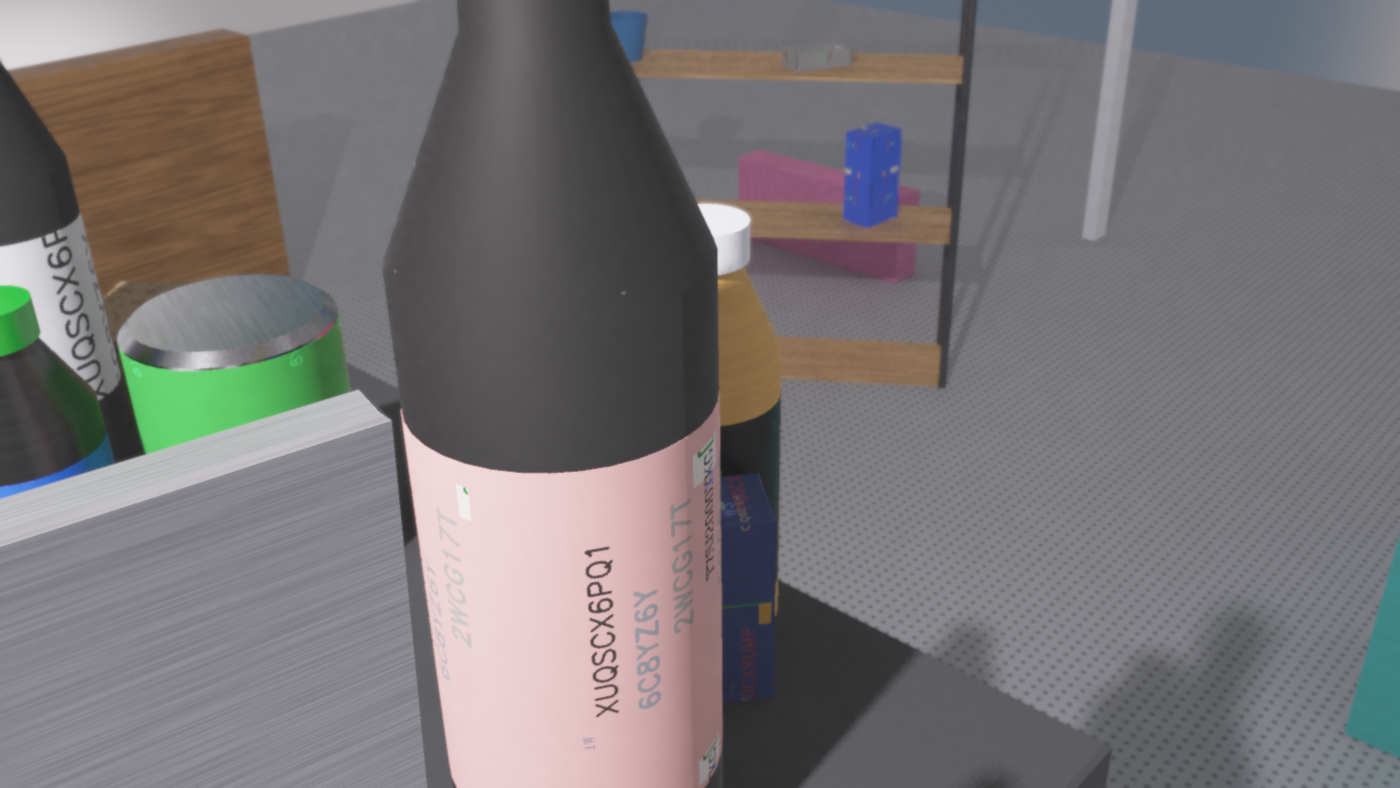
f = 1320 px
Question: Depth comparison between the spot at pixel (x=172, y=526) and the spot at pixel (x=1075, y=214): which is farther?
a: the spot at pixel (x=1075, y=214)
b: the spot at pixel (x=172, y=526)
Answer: a

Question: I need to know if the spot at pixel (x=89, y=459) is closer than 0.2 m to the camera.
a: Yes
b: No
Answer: b

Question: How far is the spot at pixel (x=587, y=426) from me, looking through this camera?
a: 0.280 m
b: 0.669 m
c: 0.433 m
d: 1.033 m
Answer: a

